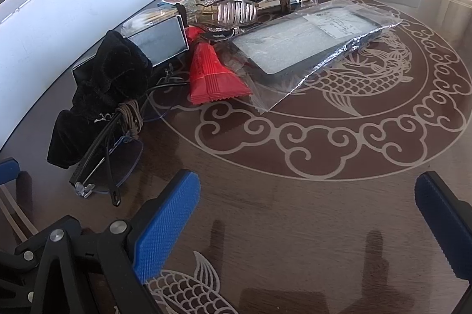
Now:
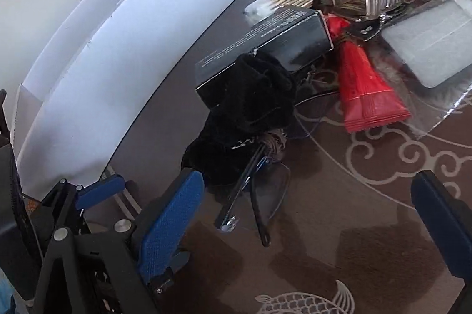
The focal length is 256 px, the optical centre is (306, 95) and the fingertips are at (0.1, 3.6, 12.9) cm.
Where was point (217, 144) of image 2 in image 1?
[82, 115]
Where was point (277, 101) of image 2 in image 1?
[132, 62]
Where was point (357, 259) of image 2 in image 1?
[212, 225]
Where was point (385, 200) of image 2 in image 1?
[232, 167]
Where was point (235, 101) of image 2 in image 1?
[99, 69]
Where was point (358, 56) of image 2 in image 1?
[208, 50]
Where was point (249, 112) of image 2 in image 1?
[108, 72]
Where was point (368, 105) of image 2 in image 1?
[213, 83]
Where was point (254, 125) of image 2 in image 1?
[112, 90]
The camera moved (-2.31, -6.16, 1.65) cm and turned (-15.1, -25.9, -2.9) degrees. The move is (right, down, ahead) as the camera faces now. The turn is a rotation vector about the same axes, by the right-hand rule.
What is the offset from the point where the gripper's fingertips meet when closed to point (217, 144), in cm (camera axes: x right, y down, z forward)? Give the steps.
Same point in image 1: (82, 115)
Lens distortion: large, but it mostly cancels out here
Without the rotation = (82, 115) rotated by (15.1, 25.9, 2.9) degrees = (235, 42)
Parallax in y = 42 - 144 = -102 px
Pixels from centre = 42 - 95 = -53 px
Depth = (focal length × move down - pixels from centre × move ahead) / parallax = (256 × (-6.16) - (-53) × 1.65) / (-102) = (-1576.96 - (-87.45)) / (-102) = -1489.51 / (-102) = 14.6 cm
Right of the camera ≈ -5.3 cm
Down from the camera ≈ 2.9 cm
Offset = (right, down, depth) - fingertips = (-5.3, 2.9, 14.6) - (0.1, 3.6, 12.9) = (-5.4, -0.7, 1.7) cm
Is that point where the fingertips would close? no
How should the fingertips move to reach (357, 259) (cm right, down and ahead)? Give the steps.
Same point in image 1: (212, 225)
Lens distortion: too large to triangulate
Depth ≈ 12.5 cm
Right of the camera ≈ 3.0 cm
Down from the camera ≈ 9.5 cm
Offset = (right, down, depth) - fingertips = (3.0, 9.5, 12.5) - (0.1, 3.6, 12.9) = (2.9, 5.9, -0.4) cm
Is that point where the fingertips would close? no
